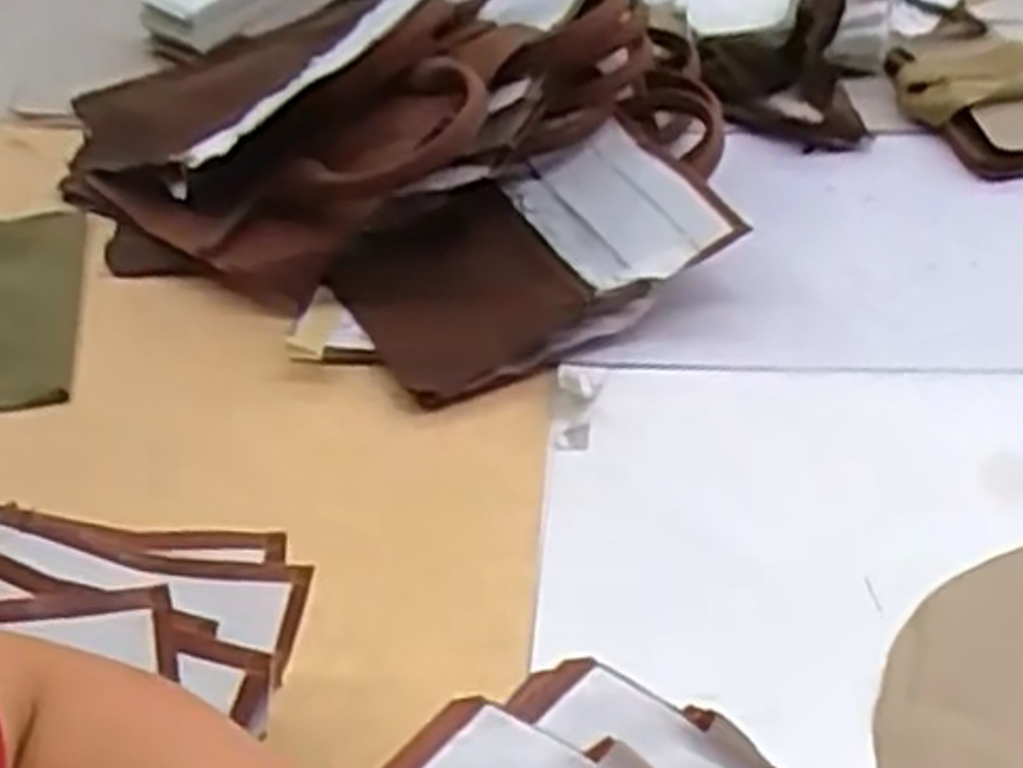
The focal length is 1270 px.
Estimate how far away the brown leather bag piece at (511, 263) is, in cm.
75.3
